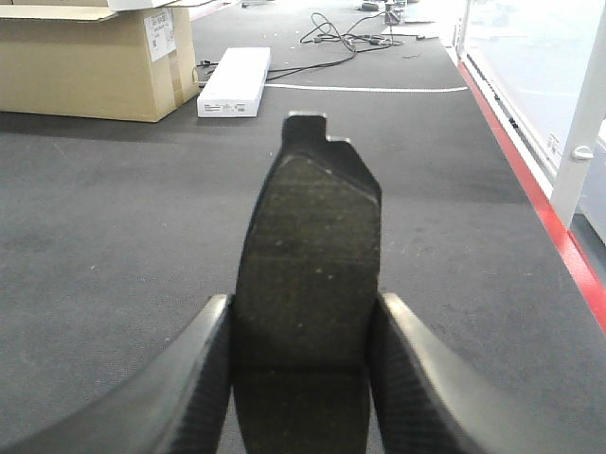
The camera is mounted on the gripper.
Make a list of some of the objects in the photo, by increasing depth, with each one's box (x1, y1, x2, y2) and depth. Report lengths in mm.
brown cardboard box: [0, 6, 199, 122]; 1008 mm
white box: [197, 47, 271, 117]; 1126 mm
black cable: [267, 12, 403, 81]; 2005 mm

